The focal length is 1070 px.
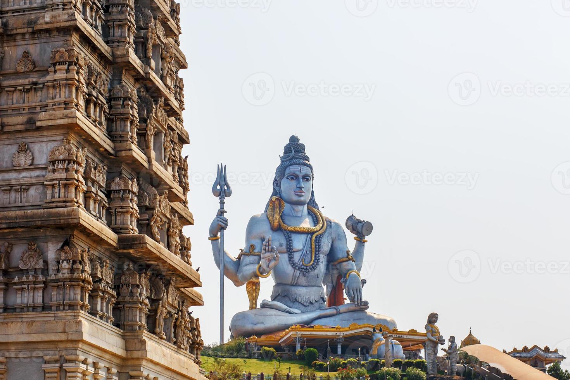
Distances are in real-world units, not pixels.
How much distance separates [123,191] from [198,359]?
5.75 meters

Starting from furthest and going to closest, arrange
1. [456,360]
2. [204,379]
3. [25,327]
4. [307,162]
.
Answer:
1. [307,162]
2. [456,360]
3. [204,379]
4. [25,327]

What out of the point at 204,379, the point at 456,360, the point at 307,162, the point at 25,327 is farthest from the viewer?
the point at 307,162

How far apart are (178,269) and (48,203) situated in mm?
3963

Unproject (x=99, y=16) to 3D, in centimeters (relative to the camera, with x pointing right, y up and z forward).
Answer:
(-382, 356, 2205)

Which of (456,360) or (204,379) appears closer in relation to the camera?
(204,379)

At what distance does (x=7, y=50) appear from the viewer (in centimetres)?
2078

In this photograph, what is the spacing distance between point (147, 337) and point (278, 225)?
4352cm

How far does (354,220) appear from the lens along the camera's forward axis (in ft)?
221

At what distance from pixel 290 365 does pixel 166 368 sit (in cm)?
3468

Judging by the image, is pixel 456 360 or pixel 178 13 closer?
pixel 178 13

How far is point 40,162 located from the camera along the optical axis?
65.4 ft

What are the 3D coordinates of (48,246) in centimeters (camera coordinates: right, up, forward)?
(-428, -102, 1938)

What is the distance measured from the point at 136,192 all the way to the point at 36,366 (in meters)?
4.54

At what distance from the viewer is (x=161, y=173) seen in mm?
23000

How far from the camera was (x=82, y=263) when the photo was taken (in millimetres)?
19281

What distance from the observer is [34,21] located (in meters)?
20.5

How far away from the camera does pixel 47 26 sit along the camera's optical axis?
20375 mm

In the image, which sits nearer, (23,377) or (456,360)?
(23,377)

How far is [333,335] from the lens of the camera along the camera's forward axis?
202 ft

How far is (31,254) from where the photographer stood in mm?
19234

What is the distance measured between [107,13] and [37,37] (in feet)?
7.35

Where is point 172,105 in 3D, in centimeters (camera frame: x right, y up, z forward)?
(-259, 195, 2475)
